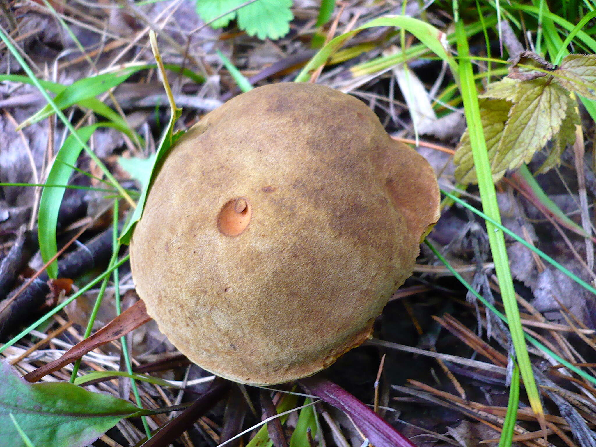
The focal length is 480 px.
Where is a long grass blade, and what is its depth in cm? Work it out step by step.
Position in the image: (494, 215)
Endpoints: (456, 24), (539, 418)
Span in pixels = sqrt((539 - 456)^2 + (418 - 24)^2) = 403 px
Physical span: about 11.3 cm
Distance = focal length * physical span / span in pixels = 480 * 11.3 / 403 = 13.5 cm
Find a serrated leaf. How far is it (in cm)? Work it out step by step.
Position in the image: (530, 124)
Endpoints: (495, 179), (556, 83)
Span in pixels = sqrt((556 - 495)^2 + (179 - 83)^2) = 114 px
Physical span: about 3.2 cm
Distance = focal length * physical span / span in pixels = 480 * 3.2 / 114 = 13.5 cm
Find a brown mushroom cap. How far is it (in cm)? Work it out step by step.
Position in the image: (280, 233)
Endpoints: (176, 345), (381, 126)
Span in pixels = sqrt((381 - 176)^2 + (345 - 126)^2) = 300 px
Physical span: about 7.5 cm
Distance = focal length * physical span / span in pixels = 480 * 7.5 / 300 = 12.0 cm
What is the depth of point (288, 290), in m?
0.113
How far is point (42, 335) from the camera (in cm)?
16.3
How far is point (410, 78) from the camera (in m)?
0.192
